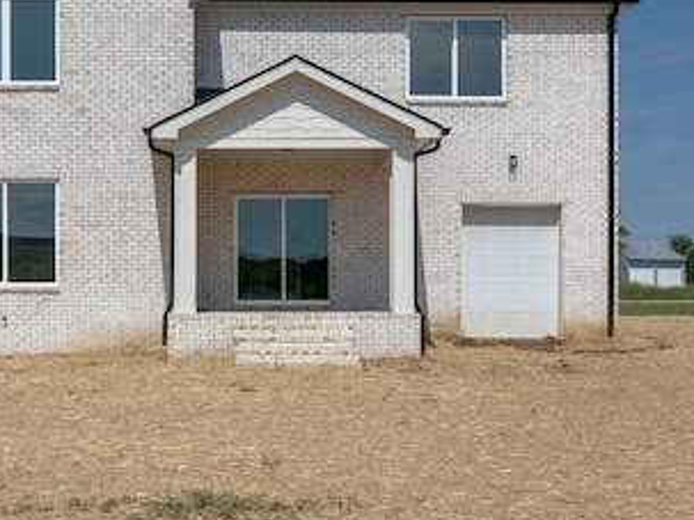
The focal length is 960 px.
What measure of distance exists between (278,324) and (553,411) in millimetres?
5364

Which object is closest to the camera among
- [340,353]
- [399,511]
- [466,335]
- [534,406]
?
[399,511]

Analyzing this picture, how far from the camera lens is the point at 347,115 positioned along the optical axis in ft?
53.7

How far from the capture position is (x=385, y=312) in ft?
56.2

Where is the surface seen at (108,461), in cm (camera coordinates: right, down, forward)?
(-221, 186, 887)

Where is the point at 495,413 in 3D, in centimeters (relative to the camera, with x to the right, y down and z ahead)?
(173, 180, 1183)

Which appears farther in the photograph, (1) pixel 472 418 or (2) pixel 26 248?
(2) pixel 26 248

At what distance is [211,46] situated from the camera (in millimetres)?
18077

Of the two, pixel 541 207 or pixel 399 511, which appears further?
pixel 541 207

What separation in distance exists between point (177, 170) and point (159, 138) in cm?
62

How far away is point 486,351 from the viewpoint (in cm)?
1762

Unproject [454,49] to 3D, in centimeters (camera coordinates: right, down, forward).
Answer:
(205, -407, 1873)

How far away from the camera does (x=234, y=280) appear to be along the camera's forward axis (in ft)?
59.4

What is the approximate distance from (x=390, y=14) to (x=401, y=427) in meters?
9.98

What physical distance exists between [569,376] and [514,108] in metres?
6.03

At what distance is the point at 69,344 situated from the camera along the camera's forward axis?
1661cm

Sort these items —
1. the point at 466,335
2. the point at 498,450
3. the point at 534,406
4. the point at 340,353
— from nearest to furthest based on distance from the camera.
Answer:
the point at 498,450
the point at 534,406
the point at 340,353
the point at 466,335

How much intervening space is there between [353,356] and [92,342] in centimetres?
463

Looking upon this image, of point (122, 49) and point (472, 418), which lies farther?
point (122, 49)

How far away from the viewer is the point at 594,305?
19398 mm

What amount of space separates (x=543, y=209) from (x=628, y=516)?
12.2 meters

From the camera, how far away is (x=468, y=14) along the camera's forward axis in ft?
61.1

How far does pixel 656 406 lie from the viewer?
12.5 meters
